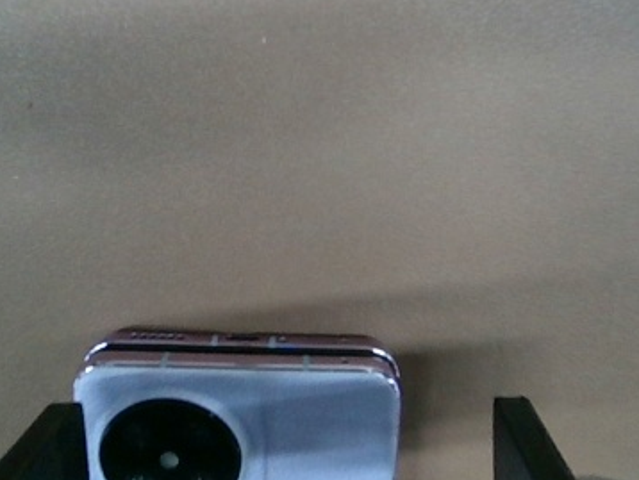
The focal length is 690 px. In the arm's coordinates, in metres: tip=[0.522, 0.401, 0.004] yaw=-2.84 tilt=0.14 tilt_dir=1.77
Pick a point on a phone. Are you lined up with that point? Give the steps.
Phone: pixel (243, 446)
Going straight down, the gripper lands at: (290, 411)
Offset right in the picture ≈ -0.009 m
Offset up in the picture ≈ 0.001 m
Picture right, in the arm's axes = (cos(yaw), sin(yaw)) = (cos(-2.84), sin(-2.84)) = (-0.955, -0.297)
Picture up, in the arm's axes = (-sin(yaw), cos(yaw)) = (0.297, -0.955)
Move = offset right · picture right + offset up · picture up = -0.009 · (-0.955, -0.297) + 0.001 · (0.297, -0.955) = (0.009, 0.002) m
Target = tip + move = (0.522, 0.401) + (0.009, 0.002) = (0.531, 0.403) m
Distance to move = √(0.009² + 0.002²) = 0.009 m
Lined up (within 0.02 m)? 0.009 < 0.02, so yes
